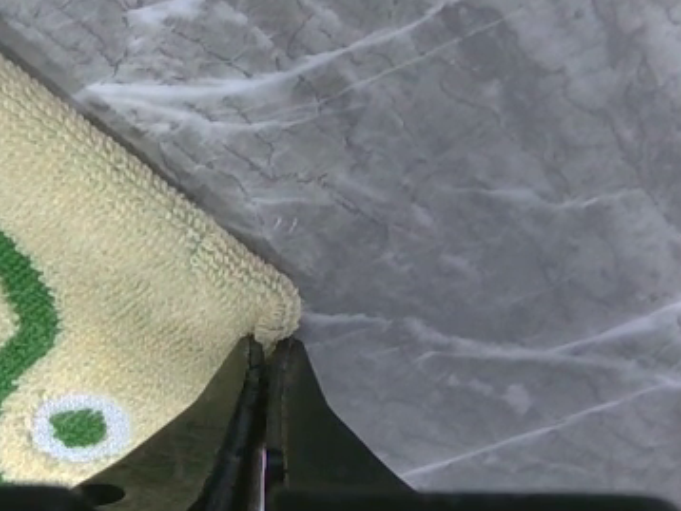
Depth reading at the spot at pixel (252, 443), in inches?

About 3.8 inches.

Depth reading at the spot at pixel (577, 331), in inches?

About 6.2 inches.

Depth reading at the spot at pixel (107, 339), in inches?

About 5.6 inches.

Depth reading at the spot at pixel (525, 97), in inches?

About 5.1 inches.

Depth reading at the spot at pixel (44, 158), in inches?

About 4.9 inches.

Depth reading at the spot at pixel (613, 439), in inches?

About 6.9 inches.

